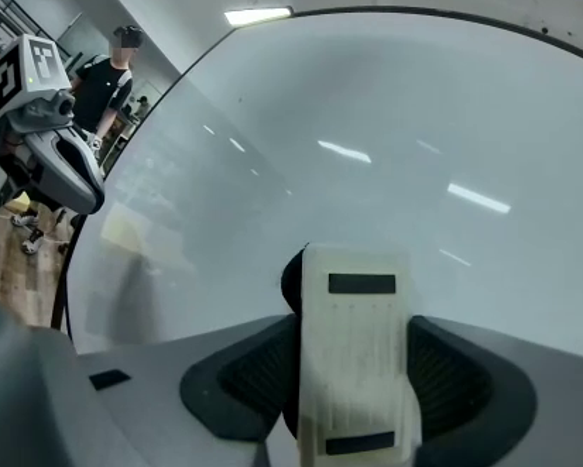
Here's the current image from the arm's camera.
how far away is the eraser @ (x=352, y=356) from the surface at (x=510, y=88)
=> approximately 245 millimetres
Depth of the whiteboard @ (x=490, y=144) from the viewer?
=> approximately 101 millimetres
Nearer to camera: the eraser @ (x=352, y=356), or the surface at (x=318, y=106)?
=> the eraser @ (x=352, y=356)
